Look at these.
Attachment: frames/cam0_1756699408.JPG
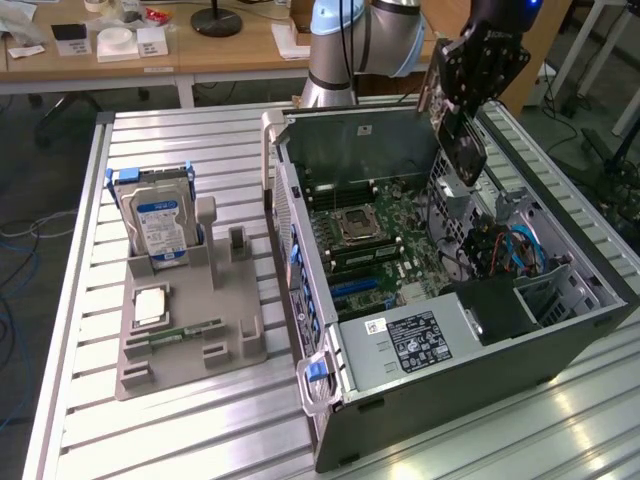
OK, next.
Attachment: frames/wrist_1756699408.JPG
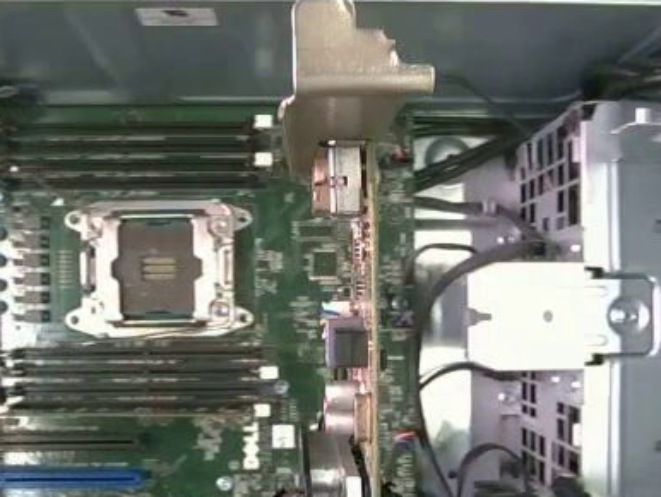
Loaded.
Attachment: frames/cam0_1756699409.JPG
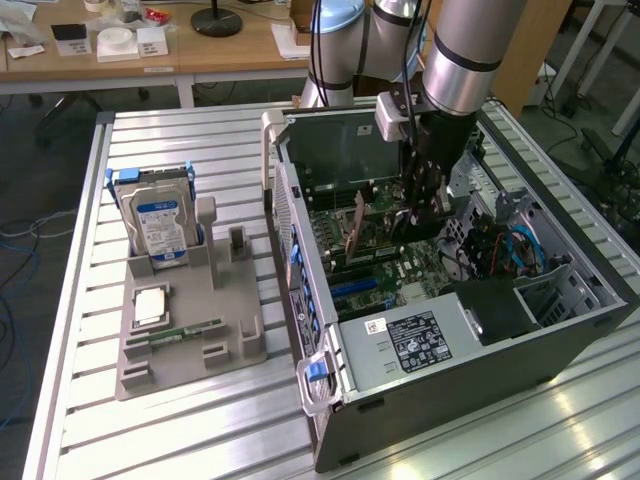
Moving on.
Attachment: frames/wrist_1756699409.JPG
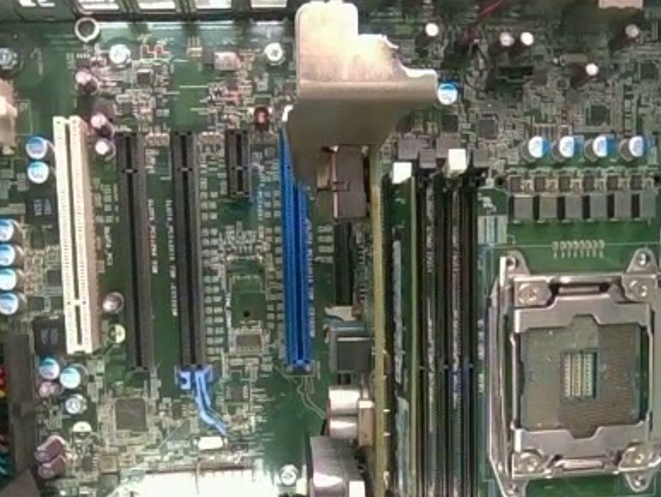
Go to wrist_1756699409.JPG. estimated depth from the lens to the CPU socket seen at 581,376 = 27.6 cm.
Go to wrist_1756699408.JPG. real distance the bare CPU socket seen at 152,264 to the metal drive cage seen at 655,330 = 25.5 cm.
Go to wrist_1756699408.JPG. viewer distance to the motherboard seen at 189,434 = 36.7 cm.
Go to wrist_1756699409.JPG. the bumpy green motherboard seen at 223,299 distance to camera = 26.3 cm.
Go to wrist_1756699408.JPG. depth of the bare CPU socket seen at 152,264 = 37.2 cm.
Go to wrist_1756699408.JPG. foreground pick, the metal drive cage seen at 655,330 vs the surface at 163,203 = The metal drive cage seen at 655,330.
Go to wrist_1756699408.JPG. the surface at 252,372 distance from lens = 36.9 cm.
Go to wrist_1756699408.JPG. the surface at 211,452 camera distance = 36.7 cm.
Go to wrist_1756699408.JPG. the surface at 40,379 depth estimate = 36.2 cm.
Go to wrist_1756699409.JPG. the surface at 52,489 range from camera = 25.4 cm.
